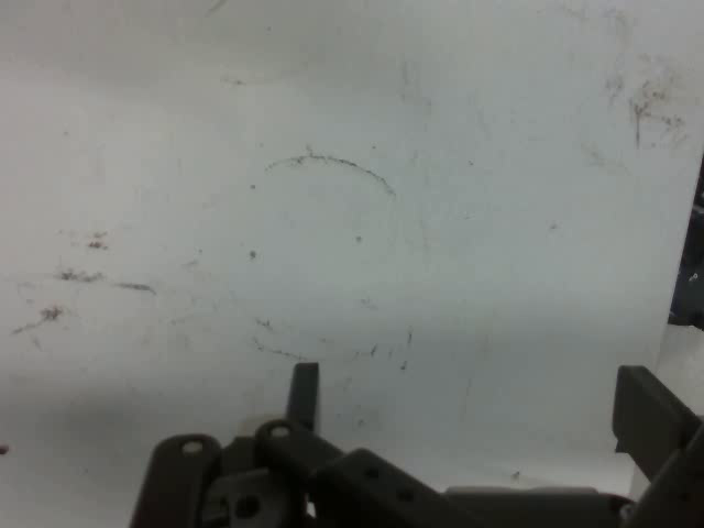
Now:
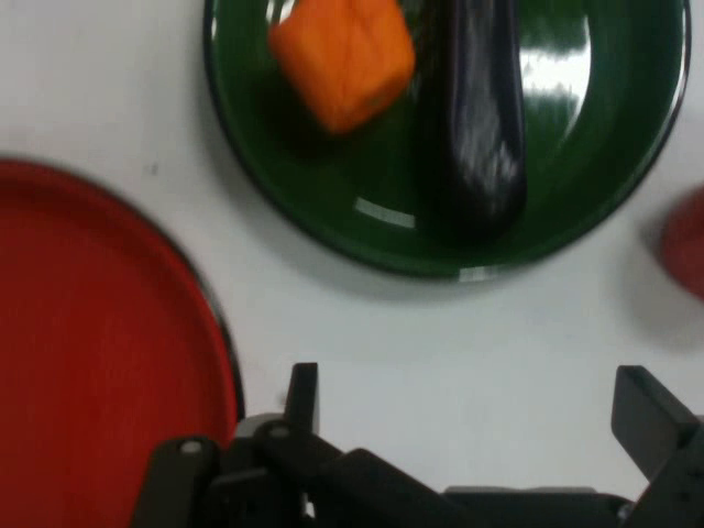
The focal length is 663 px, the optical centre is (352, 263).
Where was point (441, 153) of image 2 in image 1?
out of view
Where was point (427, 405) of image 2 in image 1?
out of view
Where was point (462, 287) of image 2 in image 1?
out of view
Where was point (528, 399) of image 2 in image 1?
out of view
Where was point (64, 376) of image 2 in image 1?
out of view
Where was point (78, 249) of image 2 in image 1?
out of view
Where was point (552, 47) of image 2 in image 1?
out of view
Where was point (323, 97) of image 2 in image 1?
out of view
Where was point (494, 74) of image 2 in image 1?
out of view
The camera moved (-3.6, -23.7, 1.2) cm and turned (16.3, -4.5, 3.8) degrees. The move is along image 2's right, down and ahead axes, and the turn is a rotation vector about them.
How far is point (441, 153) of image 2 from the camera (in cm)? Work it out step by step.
Match in image 1: out of view, so can't triangulate
Depth by eye ~ 30.5 cm
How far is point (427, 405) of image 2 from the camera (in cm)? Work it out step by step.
Match in image 1: out of view, so can't triangulate
Depth by eye ~ 33.5 cm
